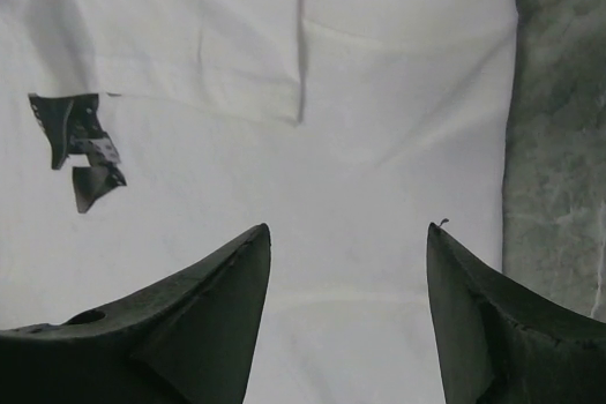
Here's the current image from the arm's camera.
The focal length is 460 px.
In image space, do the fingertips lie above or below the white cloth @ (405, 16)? The fingertips appear below the white cloth @ (405, 16) in the frame.
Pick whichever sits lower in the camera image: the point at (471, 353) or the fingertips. In the camera image, the point at (471, 353) appears lower than the fingertips.
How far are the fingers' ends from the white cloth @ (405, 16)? Something like 3.8 inches.
